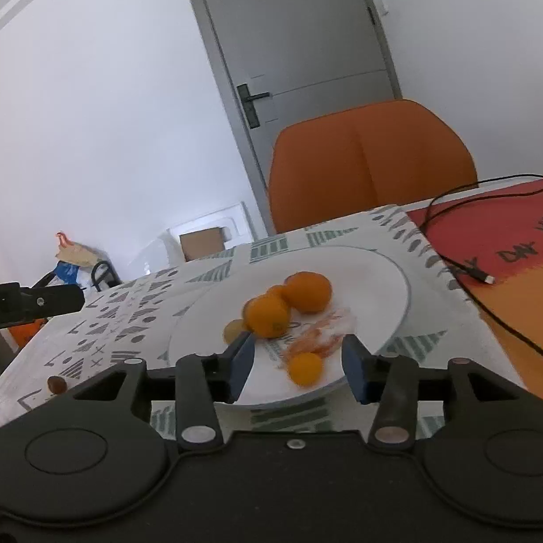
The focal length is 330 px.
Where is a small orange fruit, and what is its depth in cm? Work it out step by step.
Location: (305, 369)
Edges: (286, 370), (323, 370)
Span in pixels = 323 - 286 = 37 px
Real span ~ 2.6 cm
Depth = focal length * real span / span in pixels = 330 * 2.6 / 37 = 23.2 cm
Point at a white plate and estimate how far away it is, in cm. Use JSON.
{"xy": [392, 292], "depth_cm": 25.3}
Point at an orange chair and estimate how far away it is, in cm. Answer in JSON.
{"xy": [370, 159], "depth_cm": 74.3}
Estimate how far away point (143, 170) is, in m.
1.627
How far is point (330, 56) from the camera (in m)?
1.423
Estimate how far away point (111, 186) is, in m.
1.653
